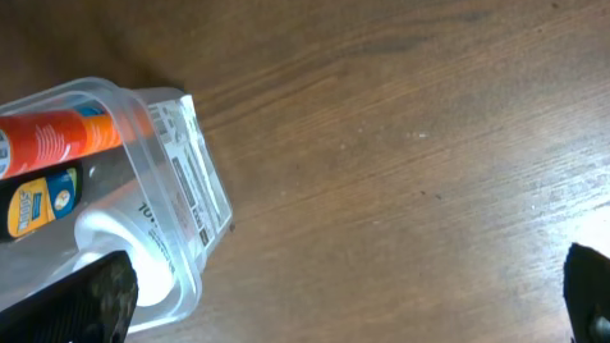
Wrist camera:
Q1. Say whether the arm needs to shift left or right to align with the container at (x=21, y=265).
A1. left

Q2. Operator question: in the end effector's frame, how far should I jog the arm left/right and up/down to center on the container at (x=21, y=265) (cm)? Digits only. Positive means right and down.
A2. -25.4, 17.1

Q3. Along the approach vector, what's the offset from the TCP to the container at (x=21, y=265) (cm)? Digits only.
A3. 18.0

